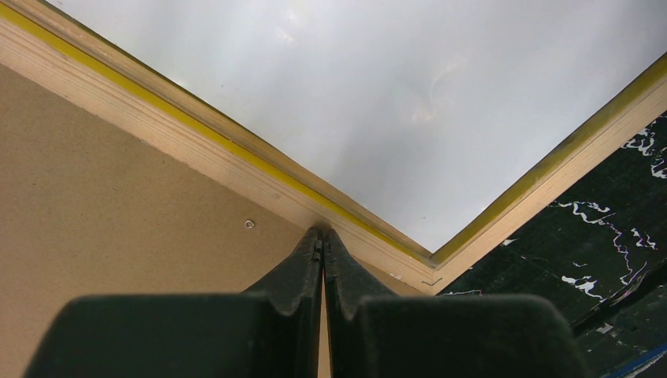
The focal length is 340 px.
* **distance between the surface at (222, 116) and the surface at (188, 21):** 0.033 m
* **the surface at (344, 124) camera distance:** 0.131 m
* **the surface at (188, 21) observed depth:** 0.111 m
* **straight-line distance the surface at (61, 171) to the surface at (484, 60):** 0.175 m
